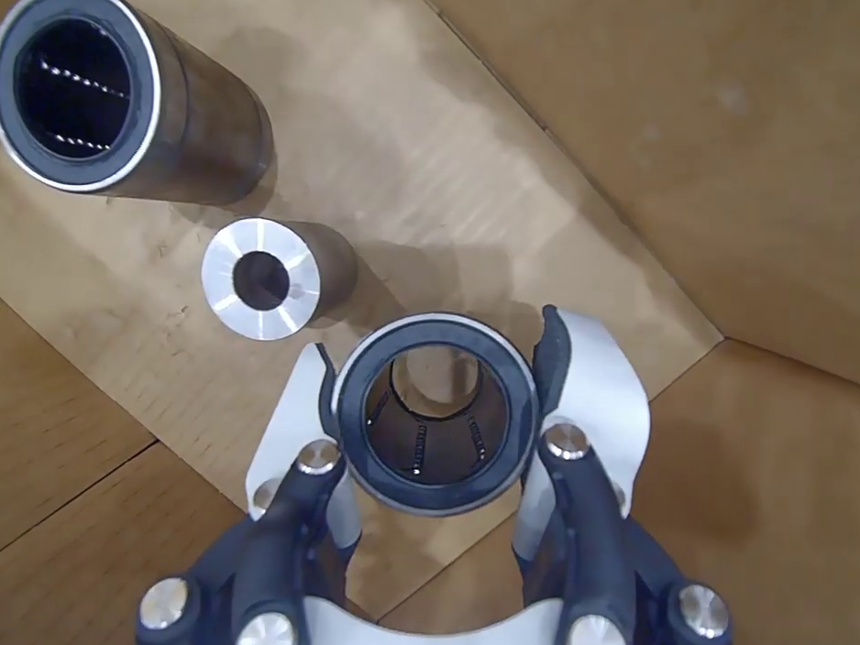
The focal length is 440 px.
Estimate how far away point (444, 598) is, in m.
0.196
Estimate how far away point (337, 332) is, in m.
0.188
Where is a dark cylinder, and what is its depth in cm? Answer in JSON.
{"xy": [97, 100], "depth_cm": 12.7}
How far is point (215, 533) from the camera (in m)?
0.190
